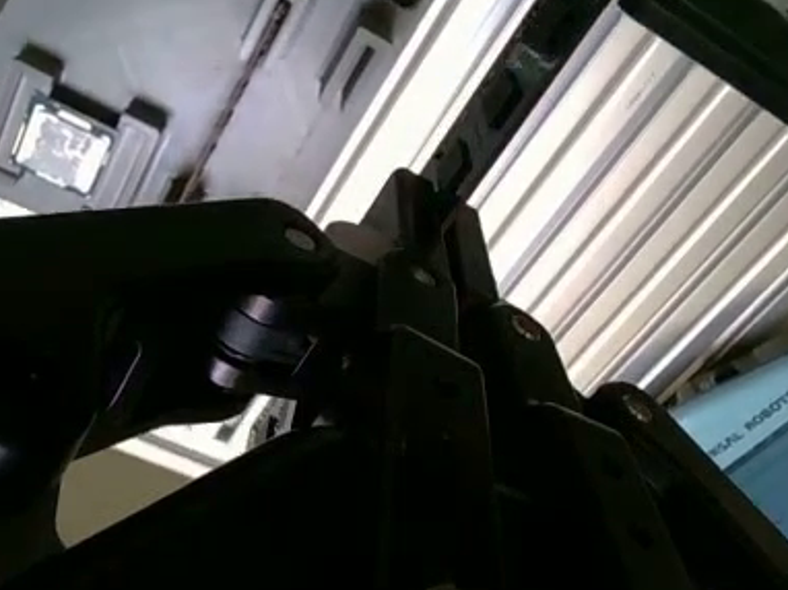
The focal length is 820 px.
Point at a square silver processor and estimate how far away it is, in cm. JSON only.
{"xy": [67, 149], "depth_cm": 34.5}
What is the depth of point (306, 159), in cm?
36.4
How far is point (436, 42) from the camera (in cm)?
34.1
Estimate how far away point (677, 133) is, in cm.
36.3
